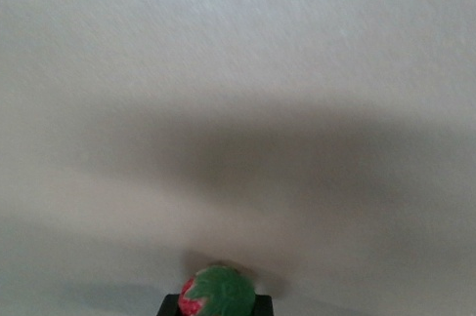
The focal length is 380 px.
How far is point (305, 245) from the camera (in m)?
0.151
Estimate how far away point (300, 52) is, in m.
0.129
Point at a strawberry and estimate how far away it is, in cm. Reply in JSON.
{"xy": [216, 309], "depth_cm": 13.6}
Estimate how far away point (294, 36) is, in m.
0.128
